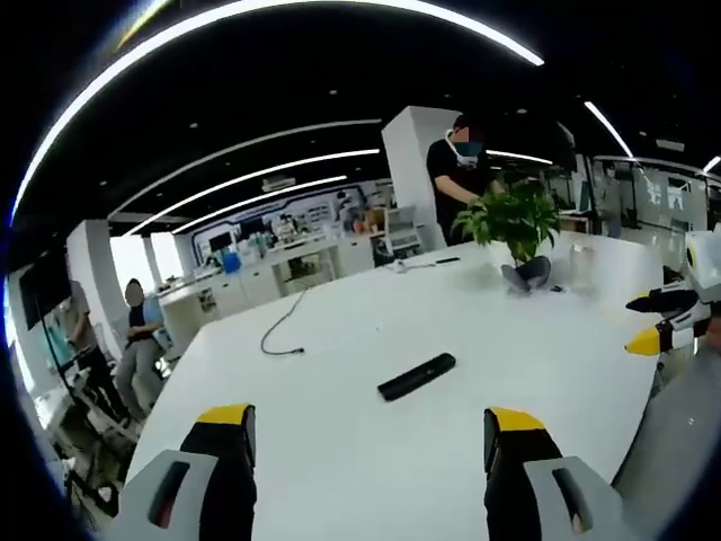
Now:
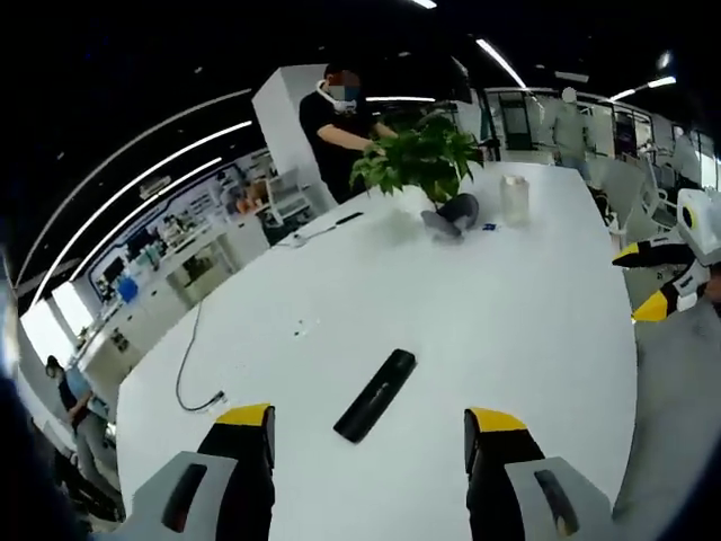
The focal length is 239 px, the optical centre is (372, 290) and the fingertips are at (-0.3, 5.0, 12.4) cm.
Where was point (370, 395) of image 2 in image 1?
[414, 374]
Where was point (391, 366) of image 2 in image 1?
[436, 362]
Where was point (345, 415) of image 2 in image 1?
[390, 381]
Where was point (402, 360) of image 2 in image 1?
[446, 360]
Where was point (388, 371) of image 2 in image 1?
[433, 364]
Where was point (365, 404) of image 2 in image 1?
[408, 379]
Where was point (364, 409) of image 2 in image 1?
[406, 382]
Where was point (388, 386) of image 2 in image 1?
[430, 373]
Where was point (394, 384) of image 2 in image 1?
[435, 373]
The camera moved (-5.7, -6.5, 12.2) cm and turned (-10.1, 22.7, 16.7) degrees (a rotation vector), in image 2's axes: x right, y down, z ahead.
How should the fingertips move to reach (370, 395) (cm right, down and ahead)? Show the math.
Match in image 1: (414, 374)
Lens distortion: small
Corrected for the turn = (414, 374) rotated by (10.1, -22.7, -16.7) degrees = (335, 328)
Disparity in y = 328 − 395 = -67 px
Pixels from centre = 328 − 290 = 38 px
Depth = (focal length × move down − pixels from centre × move ahead) ÷ disparity = (239 × (-6.5) − 38 × 12.2) ÷ (-67) = (-1553.5 − 463.6) ÷ (-67) = -2017.1 ÷ (-67) = 30.1 cm
Right of the camera ≈ -0.4 cm
Down from the camera ≈ 14.0 cm
Offset = (right, down, depth) − fingertips = (-0.4, 14.0, 30.1) − (-0.3, 5.0, 12.4) = (-0.1, 9.0, 17.7) cm
Would closing now pinch that exact spot? no
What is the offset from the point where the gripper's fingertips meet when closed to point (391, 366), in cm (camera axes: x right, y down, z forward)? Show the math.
Match in image 1: (436, 362)
Lens distortion: small
Corrected for the turn = (436, 362) rotated by (10.1, -22.7, -16.7) degrees = (351, 310)
Disparity in y = 310 − 366 = -56 px
Pixels from centre = 310 − 290 = 20 px
Depth = (focal length × move down − pixels from centre × move ahead) ÷ disparity = (239 × (-6.5) − 20 × 12.2) ÷ (-56) = (-1553.5 − 244) ÷ (-56) = -1797.5 ÷ (-56) = 32.1 cm
Right of the camera ≈ 2.6 cm
Down from the camera ≈ 10.6 cm
Offset = (right, down, depth) − fingertips = (2.6, 10.6, 32.1) − (-0.3, 5.0, 12.4) = (2.9, 5.6, 19.7) cm
Would closing now pinch that exact spot? no
